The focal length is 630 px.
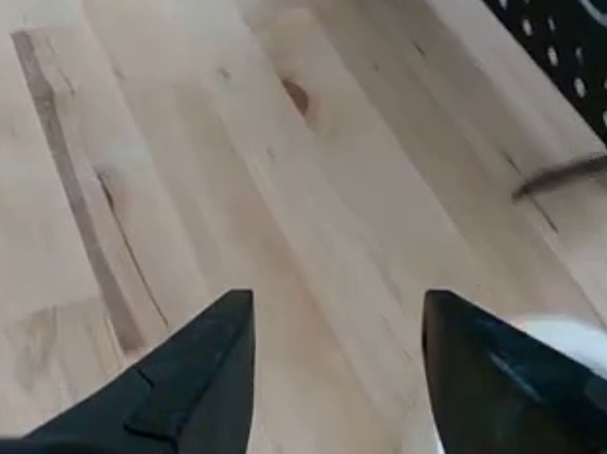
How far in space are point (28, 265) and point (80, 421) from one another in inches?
8.85

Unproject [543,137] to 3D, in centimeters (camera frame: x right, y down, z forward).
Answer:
(14.3, -5.4, 38.1)

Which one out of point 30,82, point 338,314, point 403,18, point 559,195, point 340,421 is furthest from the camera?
point 403,18

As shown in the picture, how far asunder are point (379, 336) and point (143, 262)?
110 millimetres

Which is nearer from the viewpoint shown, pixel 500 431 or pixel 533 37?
pixel 500 431

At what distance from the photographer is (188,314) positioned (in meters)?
0.269

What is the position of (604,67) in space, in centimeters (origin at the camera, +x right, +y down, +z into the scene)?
(16.1, -8.6, 34.1)

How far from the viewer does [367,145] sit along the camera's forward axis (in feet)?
1.133

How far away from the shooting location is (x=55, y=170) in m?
0.292

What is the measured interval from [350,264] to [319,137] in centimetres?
7.8

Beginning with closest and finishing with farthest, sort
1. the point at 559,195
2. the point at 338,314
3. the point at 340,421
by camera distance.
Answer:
the point at 340,421 < the point at 338,314 < the point at 559,195

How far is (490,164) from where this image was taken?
358 millimetres

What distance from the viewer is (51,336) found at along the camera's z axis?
25.1cm

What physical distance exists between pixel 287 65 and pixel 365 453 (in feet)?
0.713

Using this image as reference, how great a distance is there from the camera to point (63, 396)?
0.785ft

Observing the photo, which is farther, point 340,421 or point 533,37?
point 533,37

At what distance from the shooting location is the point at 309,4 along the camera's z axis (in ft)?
1.314

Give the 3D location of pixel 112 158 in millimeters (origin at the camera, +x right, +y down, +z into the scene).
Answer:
(-93, -33, 303)

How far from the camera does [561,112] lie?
1.306 ft

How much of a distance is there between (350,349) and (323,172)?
0.097 metres

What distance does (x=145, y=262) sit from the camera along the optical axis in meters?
0.278

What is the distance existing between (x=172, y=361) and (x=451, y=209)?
0.907 ft
